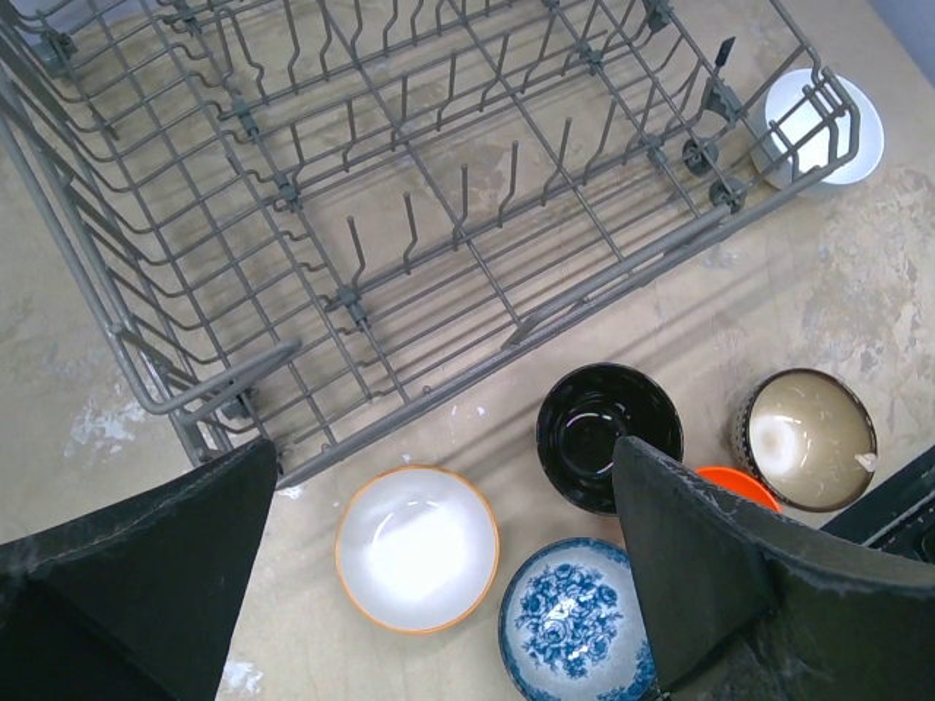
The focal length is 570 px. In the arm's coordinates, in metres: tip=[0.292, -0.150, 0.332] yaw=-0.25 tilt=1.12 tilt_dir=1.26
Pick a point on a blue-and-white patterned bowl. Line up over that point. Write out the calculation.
Blue-and-white patterned bowl: at (573, 634)
Where the gripper would land: (413, 496)
Offset right in the picture ~ 0.125 m
Offset up in the picture ~ -0.102 m
Picture right, in the arm's axes = (cos(yaw), sin(yaw)) = (cos(-0.25), sin(-0.25)) = (0.969, -0.247)
Picture up, in the arm's axes = (-sin(yaw), cos(yaw)) = (0.247, 0.969)
Move = offset right * picture right + offset up * picture up = 0.125 * (0.969, -0.247) + (-0.102) * (0.247, 0.969) = (0.096, -0.130) m
New position = tip + move = (0.292, -0.150) + (0.096, -0.130) = (0.388, -0.280) m
Length of the move = sqrt(0.096**2 + (-0.130)**2) = 0.162 m
Lined up before moving (within 0.02 m)? 0.162 >= 0.02, so no
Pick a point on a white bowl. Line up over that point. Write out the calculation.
White bowl: at (417, 548)
Where the gripper would land: (413, 496)
Offset right in the picture ~ 0.005 m
Offset up in the picture ~ -0.038 m
Picture right, in the arm's axes = (cos(yaw), sin(yaw)) = (cos(-0.25), sin(-0.25)) = (0.969, -0.247)
Picture up, in the arm's axes = (-sin(yaw), cos(yaw)) = (0.247, 0.969)
Move = offset right * picture right + offset up * picture up = 0.005 * (0.969, -0.247) + (-0.038) * (0.247, 0.969) = (-0.005, -0.038) m
New position = tip + move = (0.292, -0.150) + (-0.005, -0.038) = (0.287, -0.188) m
Length of the move = sqrt((-0.005)**2 + (-0.038)**2) = 0.038 m
Lined up before moving (within 0.02 m)? 0.038 >= 0.02, so no
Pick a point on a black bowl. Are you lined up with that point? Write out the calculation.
Black bowl: at (602, 402)
Where the gripper would land: (413, 496)
Offset right in the picture ~ 0.150 m
Offset up in the picture ~ 0.073 m
Picture right, in the arm's axes = (cos(yaw), sin(yaw)) = (cos(-0.25), sin(-0.25)) = (0.969, -0.247)
Picture up, in the arm's axes = (-sin(yaw), cos(yaw)) = (0.247, 0.969)
Move = offset right * picture right + offset up * picture up = 0.150 * (0.969, -0.247) + 0.073 * (0.247, 0.969) = (0.163, 0.034) m
New position = tip + move = (0.292, -0.150) + (0.163, 0.034) = (0.455, -0.116) m
Length of the move = sqrt(0.163**2 + 0.034**2) = 0.167 m
Lined up (within 0.02 m)? 0.167 >= 0.02, so no
